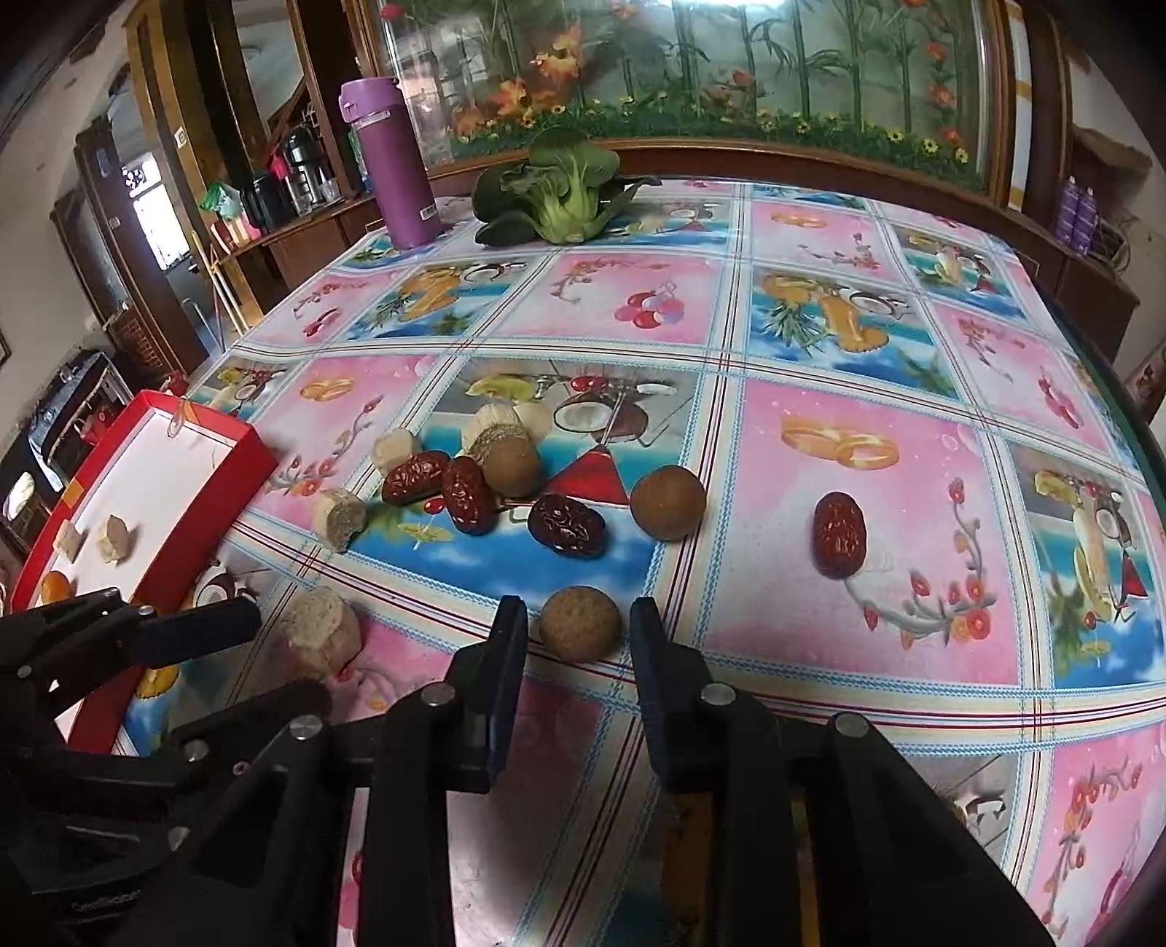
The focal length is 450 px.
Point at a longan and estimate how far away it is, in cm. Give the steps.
Position in the image: (581, 624)
Opposite edges: (578, 585), (582, 663)
Span in pixels = √((582 - 578)² + (663 - 585)²) = 78 px
True span ≈ 2.2 cm
Depth = focal length × true span / span in pixels = 450 × 2.2 / 78 = 12.7 cm
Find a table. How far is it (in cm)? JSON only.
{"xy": [837, 407], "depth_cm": 17.3}
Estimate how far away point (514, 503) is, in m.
0.17
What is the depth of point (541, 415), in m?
0.19
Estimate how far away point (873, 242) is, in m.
0.29
